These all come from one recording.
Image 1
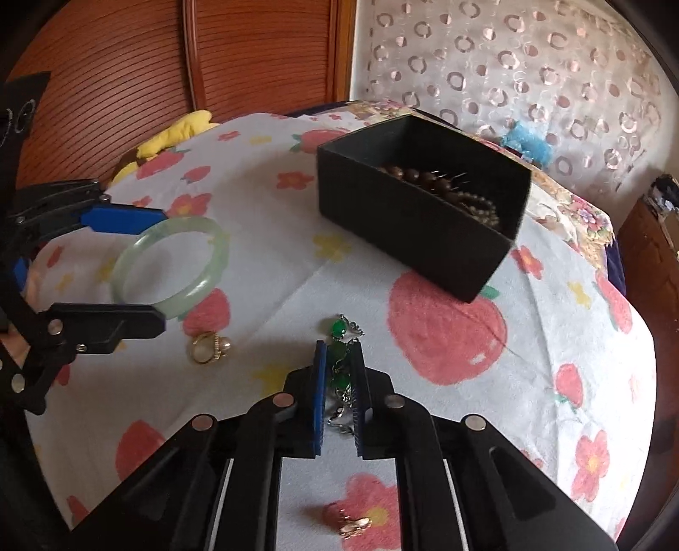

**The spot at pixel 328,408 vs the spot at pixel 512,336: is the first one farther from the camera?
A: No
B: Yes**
A: No

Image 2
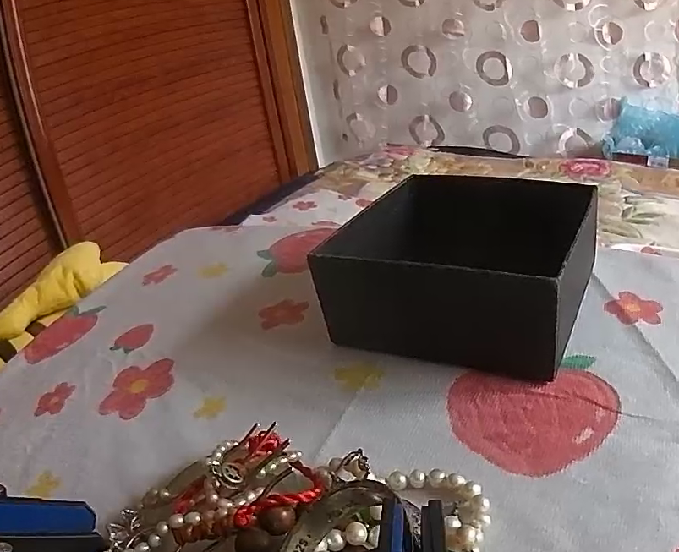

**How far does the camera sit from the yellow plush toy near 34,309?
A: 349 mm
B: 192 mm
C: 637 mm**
C: 637 mm

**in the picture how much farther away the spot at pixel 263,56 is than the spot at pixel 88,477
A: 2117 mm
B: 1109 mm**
B: 1109 mm

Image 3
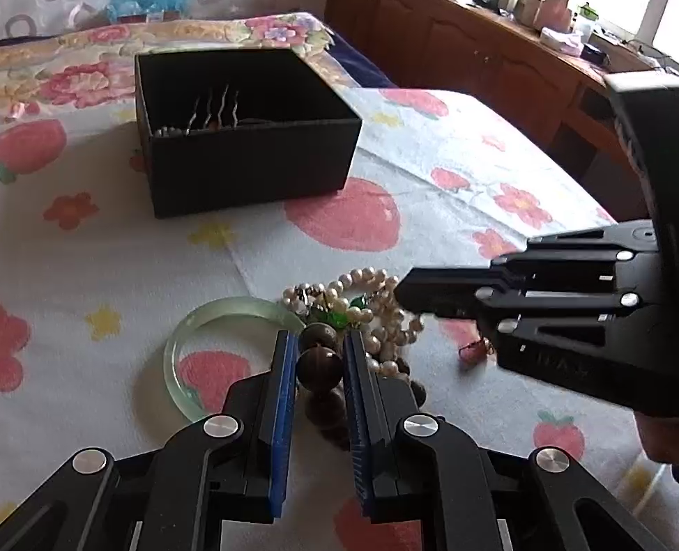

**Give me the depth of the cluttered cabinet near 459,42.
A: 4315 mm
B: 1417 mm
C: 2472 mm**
B: 1417 mm

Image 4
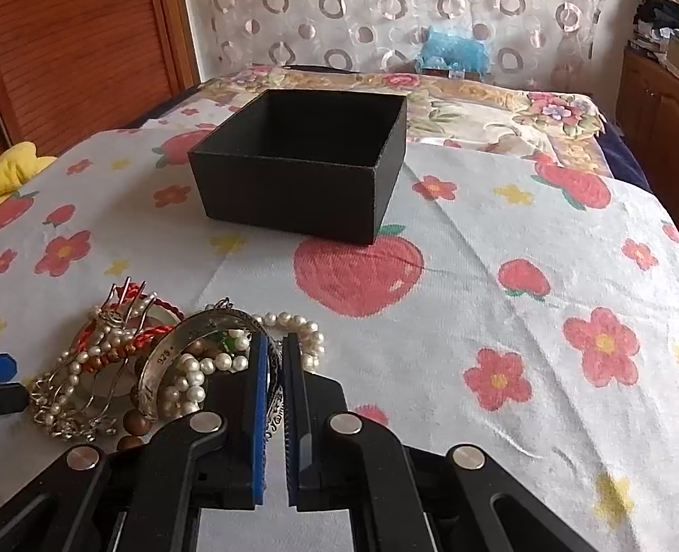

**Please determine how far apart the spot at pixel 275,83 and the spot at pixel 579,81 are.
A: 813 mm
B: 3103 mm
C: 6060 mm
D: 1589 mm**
D: 1589 mm

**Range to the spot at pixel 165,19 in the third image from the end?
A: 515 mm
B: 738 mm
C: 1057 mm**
C: 1057 mm

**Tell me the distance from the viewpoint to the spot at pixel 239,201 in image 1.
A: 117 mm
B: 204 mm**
B: 204 mm

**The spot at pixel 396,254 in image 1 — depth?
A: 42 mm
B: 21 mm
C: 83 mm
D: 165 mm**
D: 165 mm

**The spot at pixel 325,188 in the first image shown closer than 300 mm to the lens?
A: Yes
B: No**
A: Yes

